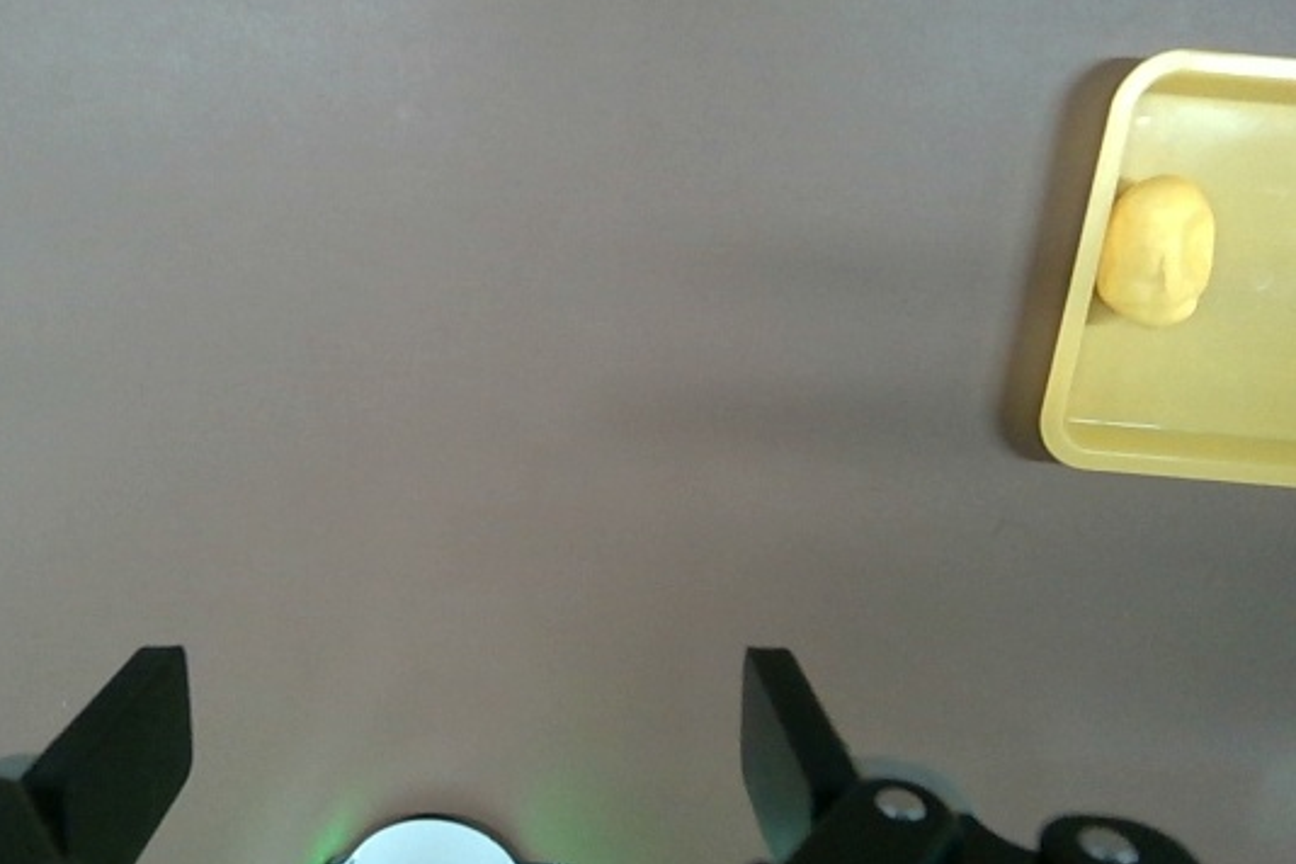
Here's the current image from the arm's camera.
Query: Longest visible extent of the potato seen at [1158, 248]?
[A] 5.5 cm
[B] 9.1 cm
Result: B
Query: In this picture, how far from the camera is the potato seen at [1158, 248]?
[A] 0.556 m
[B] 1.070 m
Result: A
